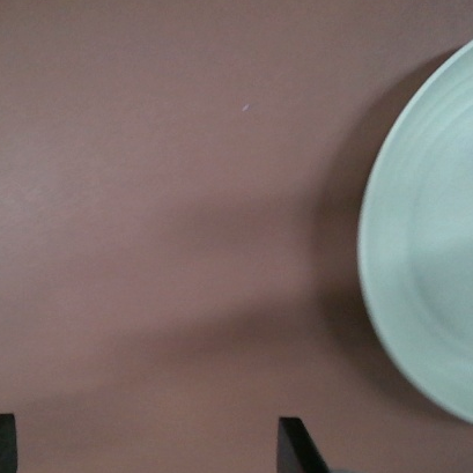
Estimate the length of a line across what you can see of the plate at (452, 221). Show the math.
Real span ≈ 18.7 cm
Edges: (452, 57), (452, 412)
Span in the image = 412 − 57 = 355 px
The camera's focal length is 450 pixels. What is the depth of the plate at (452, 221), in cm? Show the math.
Depth = focal length × real span / span in the image = 450 × 18.7 / 355 = 23.7 cm
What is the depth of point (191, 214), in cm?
26.1
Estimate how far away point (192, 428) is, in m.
0.281
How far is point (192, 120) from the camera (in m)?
0.253
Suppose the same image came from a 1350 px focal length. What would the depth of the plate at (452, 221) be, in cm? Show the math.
Depth = focal length × real span / span in the image = 1350 × 18.7 / 355 = 71.1 cm
